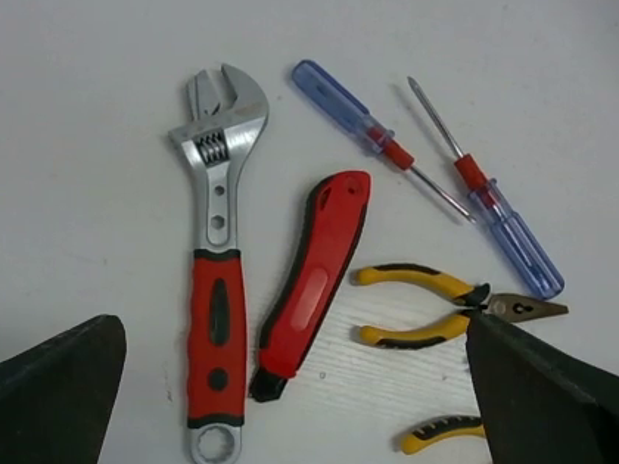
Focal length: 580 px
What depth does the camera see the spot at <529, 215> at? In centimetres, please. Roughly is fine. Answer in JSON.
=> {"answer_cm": 43}
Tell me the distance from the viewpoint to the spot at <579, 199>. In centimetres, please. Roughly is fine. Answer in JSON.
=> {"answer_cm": 44}
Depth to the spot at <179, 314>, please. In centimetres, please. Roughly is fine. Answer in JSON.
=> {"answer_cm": 35}
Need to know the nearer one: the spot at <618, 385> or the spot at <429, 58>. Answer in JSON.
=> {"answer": "spot at <618, 385>"}
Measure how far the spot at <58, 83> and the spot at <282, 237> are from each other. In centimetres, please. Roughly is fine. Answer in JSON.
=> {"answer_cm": 17}
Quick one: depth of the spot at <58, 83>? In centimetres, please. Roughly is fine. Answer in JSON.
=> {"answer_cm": 37}
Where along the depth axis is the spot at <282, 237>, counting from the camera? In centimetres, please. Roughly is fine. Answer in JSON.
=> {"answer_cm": 38}
